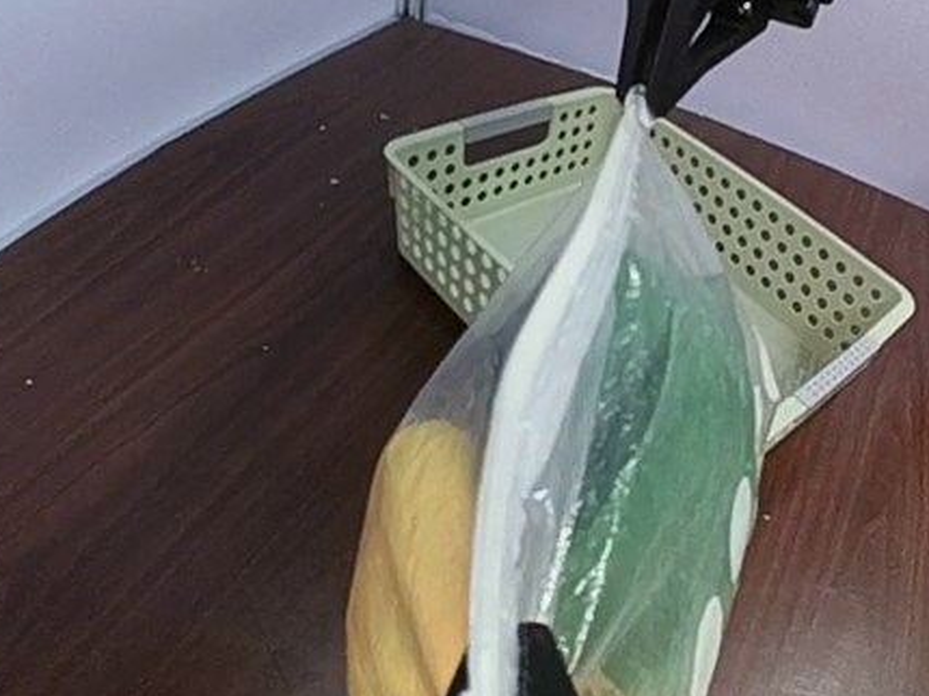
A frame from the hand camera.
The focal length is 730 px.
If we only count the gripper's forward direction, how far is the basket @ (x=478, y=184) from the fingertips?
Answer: Roughly 44.0 cm.
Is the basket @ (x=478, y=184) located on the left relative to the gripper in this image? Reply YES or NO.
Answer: YES
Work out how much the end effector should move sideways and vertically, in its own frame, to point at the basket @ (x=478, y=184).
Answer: 2.4 cm to the left; 6.7 cm down.
